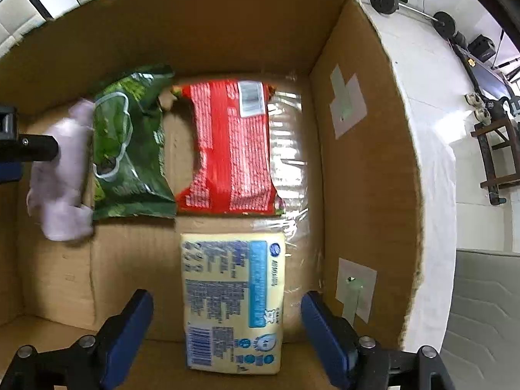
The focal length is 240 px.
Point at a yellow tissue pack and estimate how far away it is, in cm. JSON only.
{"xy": [231, 304], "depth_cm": 12.7}
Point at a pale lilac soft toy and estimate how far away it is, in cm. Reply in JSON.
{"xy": [63, 173], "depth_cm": 13.7}
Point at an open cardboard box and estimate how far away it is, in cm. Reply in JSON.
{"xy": [362, 169], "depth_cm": 11.0}
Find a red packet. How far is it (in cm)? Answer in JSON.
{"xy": [231, 147], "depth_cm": 14.1}
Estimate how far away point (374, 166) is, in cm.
9.9
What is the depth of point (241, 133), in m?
0.142
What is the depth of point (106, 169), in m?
0.138
